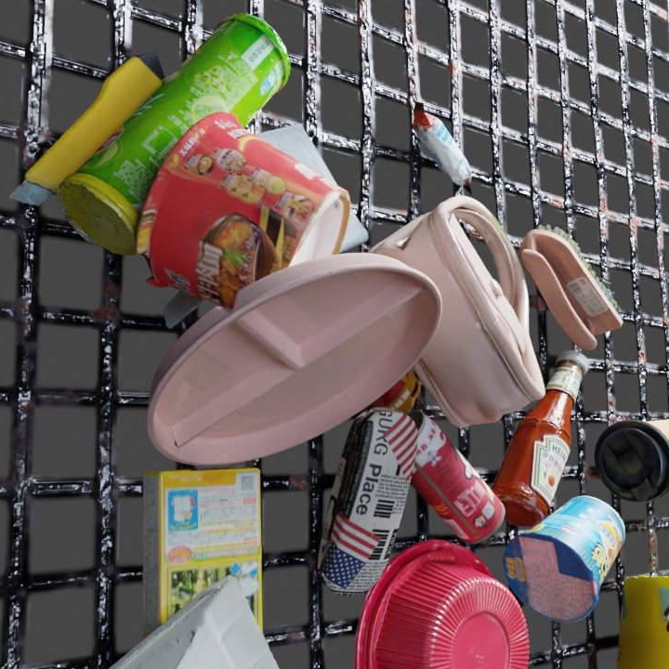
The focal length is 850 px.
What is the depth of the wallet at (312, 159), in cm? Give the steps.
Endpoints: (279, 128), (360, 246)
Actual size ≈ 12.1 cm
Size in pixels = √((360 - 279)² + (246 - 128)²) = 143 px
Distance = focal length × actual size / size in pixels = 850 × 12.1 / 143 = 71.9 cm
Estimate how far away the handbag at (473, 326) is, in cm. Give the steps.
Endpoints: (431, 210), (505, 415)
Actual size ≈ 20.7 cm
Size in pixels = √((505 - 431)² + (415 - 210)²) = 218 px
Distance = focal length × actual size / size in pixels = 850 × 20.7 / 218 = 80.7 cm
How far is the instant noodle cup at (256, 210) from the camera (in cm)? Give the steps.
Endpoints: (174, 145), (341, 252)
Actual size ≈ 14.4 cm
Size in pixels = √((341 - 174)² + (252 - 145)²) = 198 px
Distance = focal length × actual size / size in pixels = 850 × 14.4 / 198 = 61.8 cm
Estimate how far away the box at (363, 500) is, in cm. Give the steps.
Endpoints: (390, 409), (344, 594)
Actual size ≈ 16.2 cm
Size in pixels = √((390 - 344)² + (594 - 409)²) = 191 px
Distance = focal length × actual size / size in pixels = 850 × 16.2 / 191 = 72.1 cm
